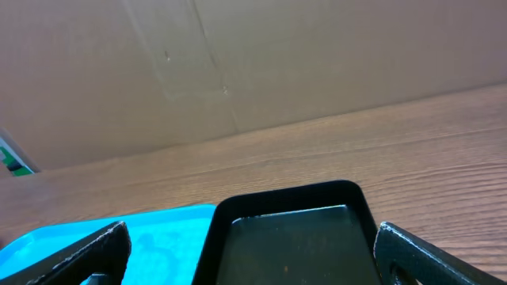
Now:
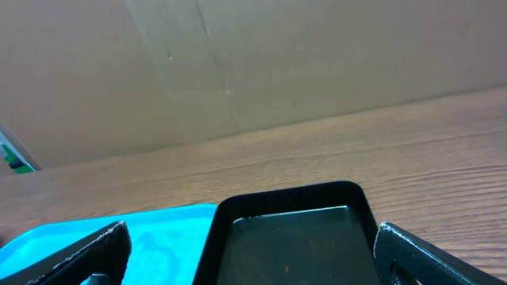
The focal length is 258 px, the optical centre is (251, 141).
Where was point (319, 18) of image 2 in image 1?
[316, 18]
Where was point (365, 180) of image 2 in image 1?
[364, 179]
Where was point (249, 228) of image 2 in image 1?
[248, 228]
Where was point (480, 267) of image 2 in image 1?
[478, 265]
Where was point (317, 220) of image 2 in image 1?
[316, 219]
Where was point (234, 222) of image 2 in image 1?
[232, 222]
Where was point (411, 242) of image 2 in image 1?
on the gripper
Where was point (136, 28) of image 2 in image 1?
[133, 29]
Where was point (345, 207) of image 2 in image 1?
[344, 206]
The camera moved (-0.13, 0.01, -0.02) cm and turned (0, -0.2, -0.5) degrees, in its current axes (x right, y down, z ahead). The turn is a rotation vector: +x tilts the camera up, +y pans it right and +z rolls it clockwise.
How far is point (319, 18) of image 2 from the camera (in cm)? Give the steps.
In image 1: (316, 18)
Lens distortion: small
Corrected for the turn = (316, 18) rotated by (0, 0.2, 0.5) degrees = (318, 18)
Shift in x = 318 - 319 = -1 px, too small to triangulate
Estimated depth ~ 51.2 cm
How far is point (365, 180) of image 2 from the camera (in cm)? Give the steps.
In image 1: (364, 179)
Lens distortion: small
Corrected for the turn = (364, 179) rotated by (0, 0.2, 0.5) degrees = (365, 180)
Shift in x = 365 - 365 = 0 px, too small to triangulate
Estimated depth ~ 37.9 cm
